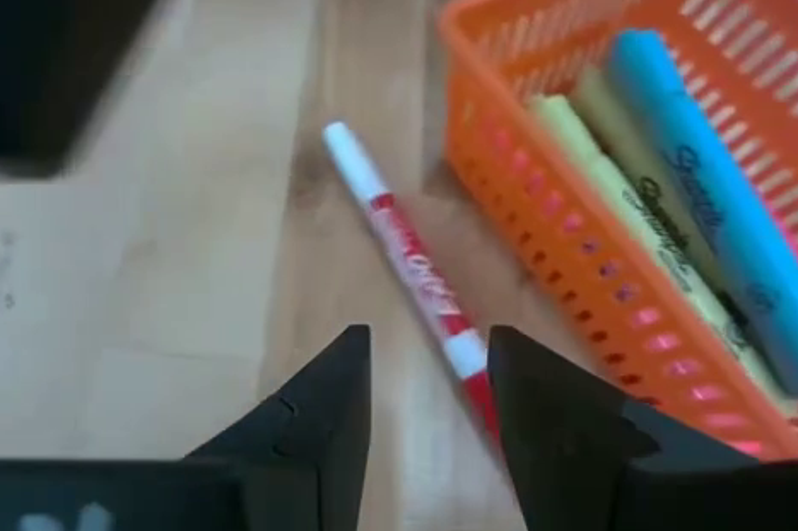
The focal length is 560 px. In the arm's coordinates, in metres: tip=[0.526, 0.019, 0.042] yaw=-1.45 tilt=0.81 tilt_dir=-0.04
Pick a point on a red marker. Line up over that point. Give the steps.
Red marker: pixel (431, 294)
Spot straight below the gripper: (384, 391)
Error right in the picture ≈ 0.012 m
Error up in the picture ≈ 0.027 m
Picture right, in the arm's axes = (cos(yaw), sin(yaw)) = (cos(-1.45), sin(-1.45)) = (0.121, -0.993)
Picture up, in the arm's axes = (-sin(yaw), cos(yaw)) = (0.993, 0.121)
Move = error right × picture right + error up × picture up = 0.012 × (0.121, -0.993) + 0.027 × (0.993, 0.121) = (0.028, -0.009) m
Target = tip + move = (0.526, 0.019) + (0.028, -0.009) = (0.554, 0.010) m
Distance to move = √(0.028² + (-0.009)²) = 0.029 m
Lined up before moving (within 0.02 m)? 0.029 ≥ 0.02, so no
